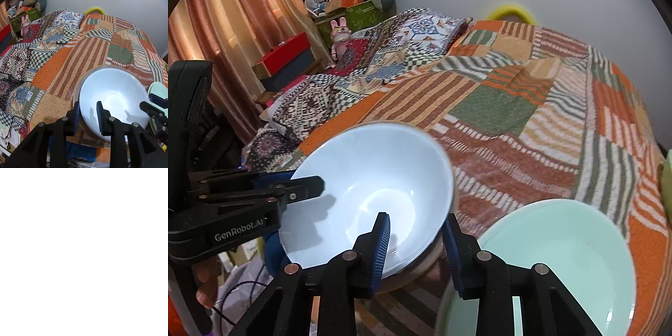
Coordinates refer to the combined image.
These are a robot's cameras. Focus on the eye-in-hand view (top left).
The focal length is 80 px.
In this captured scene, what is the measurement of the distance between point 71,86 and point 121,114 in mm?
136

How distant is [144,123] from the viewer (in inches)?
4.01

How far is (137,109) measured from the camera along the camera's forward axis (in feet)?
0.448

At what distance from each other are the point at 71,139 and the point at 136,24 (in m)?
1.754

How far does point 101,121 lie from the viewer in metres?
0.076

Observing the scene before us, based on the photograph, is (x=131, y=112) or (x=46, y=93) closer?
(x=131, y=112)

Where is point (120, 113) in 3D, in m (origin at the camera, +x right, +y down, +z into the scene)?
(0.076, 0.062, 0.148)

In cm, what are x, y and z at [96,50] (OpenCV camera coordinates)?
(4.2, -11.7, 26.1)

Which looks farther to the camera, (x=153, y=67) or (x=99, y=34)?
(x=99, y=34)

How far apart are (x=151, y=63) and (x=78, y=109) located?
0.374m

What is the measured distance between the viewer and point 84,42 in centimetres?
27.3

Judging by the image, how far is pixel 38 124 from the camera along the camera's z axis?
63mm

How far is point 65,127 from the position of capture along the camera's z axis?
69 millimetres

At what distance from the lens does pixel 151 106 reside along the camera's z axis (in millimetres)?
93

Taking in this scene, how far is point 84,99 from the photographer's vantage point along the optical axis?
0.122m

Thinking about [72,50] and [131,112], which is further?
[72,50]

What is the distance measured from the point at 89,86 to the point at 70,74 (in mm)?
96
